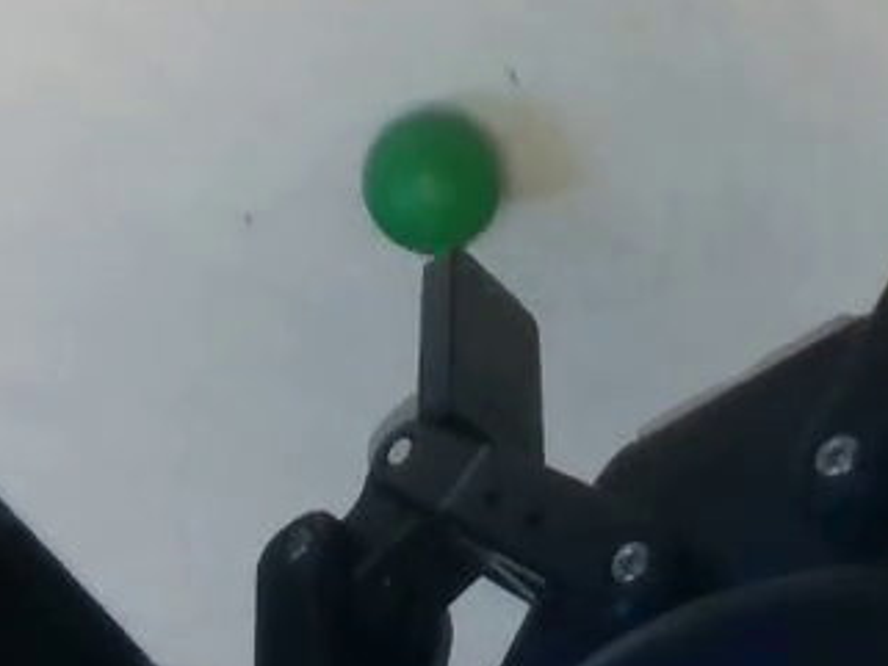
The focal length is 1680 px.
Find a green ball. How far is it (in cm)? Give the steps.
Location: (432, 175)
Edges: (381, 231), (486, 125)
Size in the image = √((486 − 381)² + (231 − 125)²) = 149 px
Physical size ≈ 4.6 cm
Distance = focal length × physical size ÷ size in the image = 1680 × 4.6 ÷ 149 = 51.9 cm
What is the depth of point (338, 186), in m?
0.551
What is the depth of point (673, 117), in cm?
51.0
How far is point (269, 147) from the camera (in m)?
0.545
